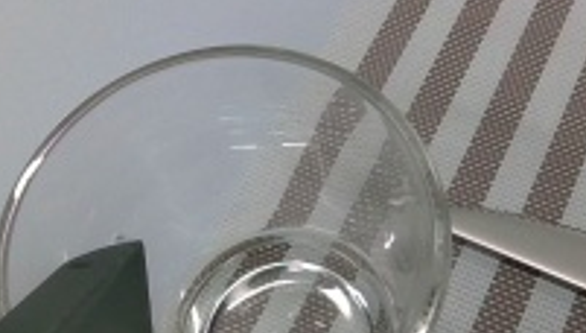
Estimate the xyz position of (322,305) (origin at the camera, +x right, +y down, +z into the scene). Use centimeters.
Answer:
(0.9, 4.0, 17.9)

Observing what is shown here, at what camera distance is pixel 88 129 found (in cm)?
11.7

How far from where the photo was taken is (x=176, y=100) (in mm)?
124

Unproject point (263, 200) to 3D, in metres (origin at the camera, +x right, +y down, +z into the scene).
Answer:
(-0.009, 0.011, 0.199)

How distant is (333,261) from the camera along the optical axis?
7.28 inches

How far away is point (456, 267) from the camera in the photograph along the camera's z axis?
0.586 ft

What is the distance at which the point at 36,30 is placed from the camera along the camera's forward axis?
0.248 meters

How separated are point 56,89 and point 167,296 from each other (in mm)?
93

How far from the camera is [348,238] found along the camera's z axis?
0.187 m

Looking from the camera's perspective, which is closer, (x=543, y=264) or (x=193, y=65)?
(x=193, y=65)

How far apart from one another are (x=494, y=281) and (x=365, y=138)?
3.10 inches

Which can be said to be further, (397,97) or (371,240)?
(397,97)

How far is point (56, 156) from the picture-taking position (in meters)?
0.114

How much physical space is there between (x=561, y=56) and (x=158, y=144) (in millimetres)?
144

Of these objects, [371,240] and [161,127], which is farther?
[371,240]

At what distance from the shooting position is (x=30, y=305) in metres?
0.078

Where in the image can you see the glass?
[223,261]

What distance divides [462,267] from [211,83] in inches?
3.79
